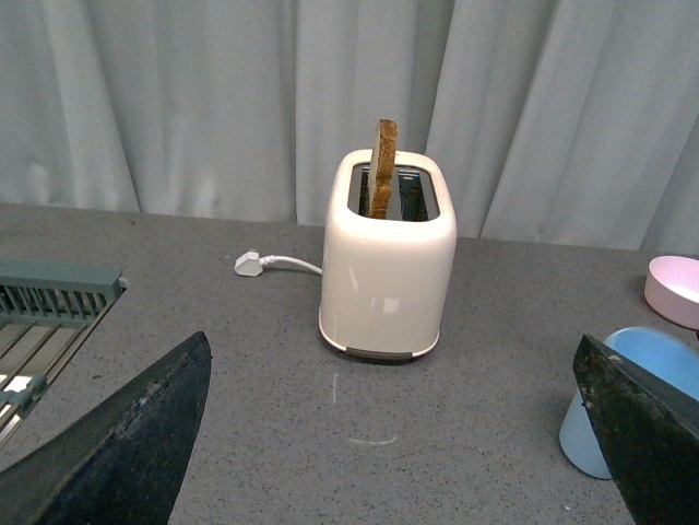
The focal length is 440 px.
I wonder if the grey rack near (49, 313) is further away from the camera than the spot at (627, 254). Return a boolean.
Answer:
False
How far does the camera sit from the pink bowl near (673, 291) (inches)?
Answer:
21.4 in
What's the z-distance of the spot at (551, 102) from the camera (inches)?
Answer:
23.0 in
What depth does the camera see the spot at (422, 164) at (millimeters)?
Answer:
525 mm
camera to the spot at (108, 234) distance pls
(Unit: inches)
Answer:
26.7 in
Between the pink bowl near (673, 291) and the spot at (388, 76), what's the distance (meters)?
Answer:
0.462 m
